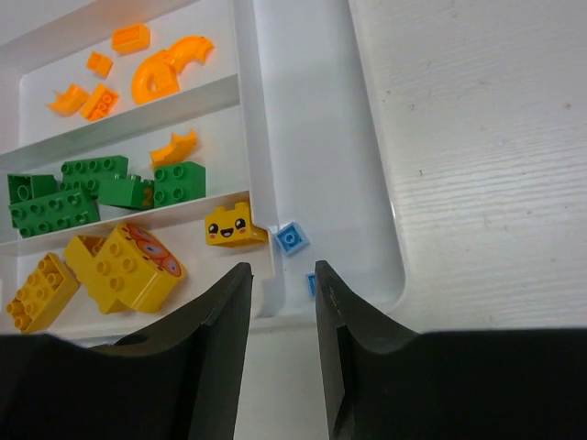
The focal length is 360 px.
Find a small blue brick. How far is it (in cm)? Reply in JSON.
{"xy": [292, 240], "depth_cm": 23.2}
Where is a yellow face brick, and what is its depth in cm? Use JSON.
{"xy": [229, 228], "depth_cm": 22.2}
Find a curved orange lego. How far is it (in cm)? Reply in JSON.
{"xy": [70, 101], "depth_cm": 32.0}
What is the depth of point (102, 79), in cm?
32.0
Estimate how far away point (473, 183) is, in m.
0.213
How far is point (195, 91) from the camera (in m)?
0.250
